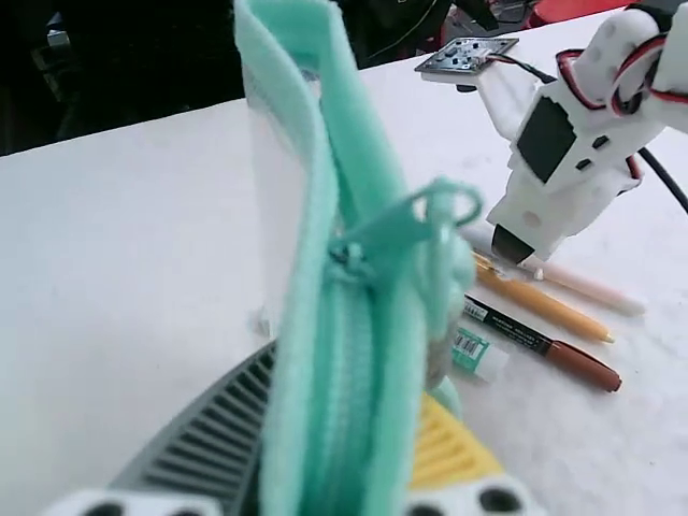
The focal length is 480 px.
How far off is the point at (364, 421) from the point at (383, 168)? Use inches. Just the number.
2.1
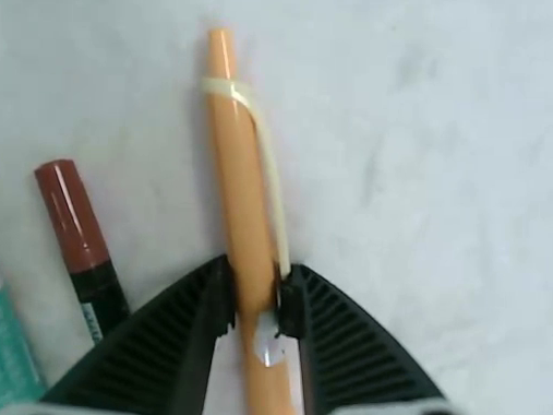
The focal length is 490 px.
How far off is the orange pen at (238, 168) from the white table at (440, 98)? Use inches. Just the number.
2.1
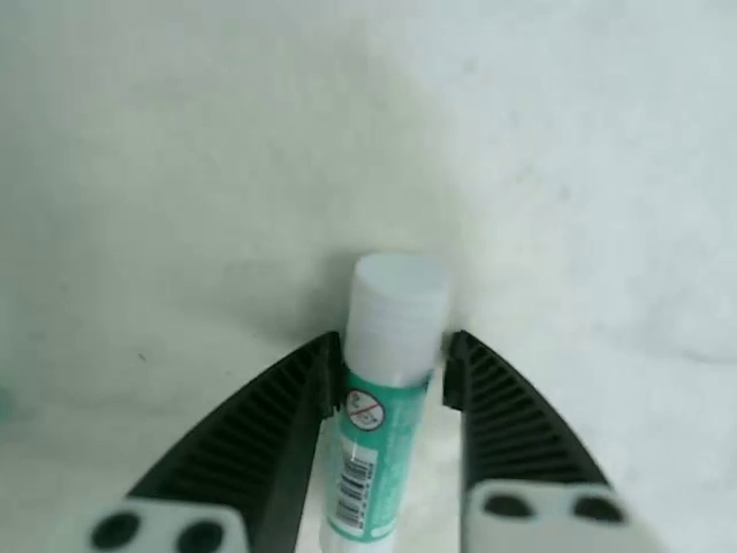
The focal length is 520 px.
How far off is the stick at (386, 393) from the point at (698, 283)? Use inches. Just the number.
3.6
